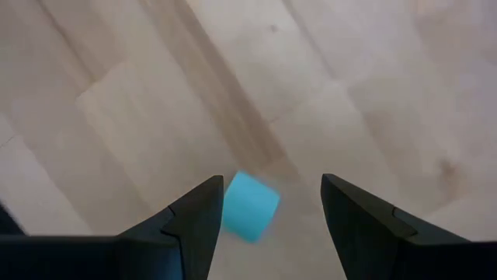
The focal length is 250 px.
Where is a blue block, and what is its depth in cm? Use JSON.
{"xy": [251, 199], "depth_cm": 14.3}
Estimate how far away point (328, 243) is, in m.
0.158
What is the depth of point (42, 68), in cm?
15.5
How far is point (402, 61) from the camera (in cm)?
13.5
